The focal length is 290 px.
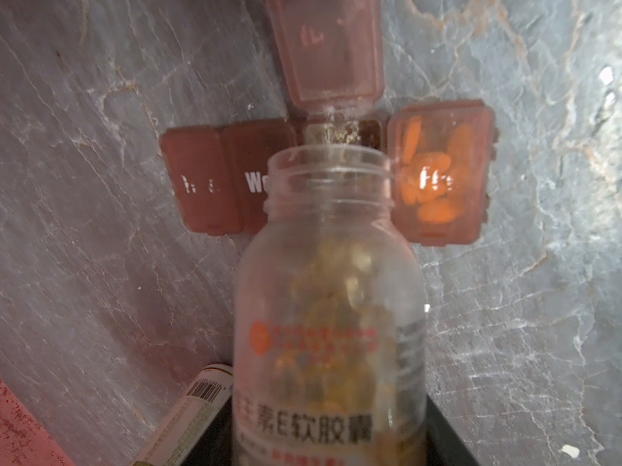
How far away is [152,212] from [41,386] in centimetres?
34.6

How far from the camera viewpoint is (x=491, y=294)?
115 millimetres

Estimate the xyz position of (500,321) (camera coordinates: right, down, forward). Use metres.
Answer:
(0.082, 0.036, 0.118)

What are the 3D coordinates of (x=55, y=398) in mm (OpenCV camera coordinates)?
(-299, 183, 354)

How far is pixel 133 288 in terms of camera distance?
0.203 meters

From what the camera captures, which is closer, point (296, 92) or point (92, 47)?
point (296, 92)

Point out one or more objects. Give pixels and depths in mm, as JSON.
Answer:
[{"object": "containers", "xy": [205, 183], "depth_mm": 114}]

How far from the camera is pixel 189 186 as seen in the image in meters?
0.117

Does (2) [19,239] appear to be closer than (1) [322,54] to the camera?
No

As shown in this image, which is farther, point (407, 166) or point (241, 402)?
point (407, 166)

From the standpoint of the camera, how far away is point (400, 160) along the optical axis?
0.085 m

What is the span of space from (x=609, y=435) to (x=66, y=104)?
0.301m

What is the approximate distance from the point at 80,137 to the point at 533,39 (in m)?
0.203

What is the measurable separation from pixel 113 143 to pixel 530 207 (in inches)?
7.48

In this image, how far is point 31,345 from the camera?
30.9 centimetres

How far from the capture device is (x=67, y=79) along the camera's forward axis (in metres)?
0.148

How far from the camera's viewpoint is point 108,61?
13.5 centimetres

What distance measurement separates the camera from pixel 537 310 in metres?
0.111
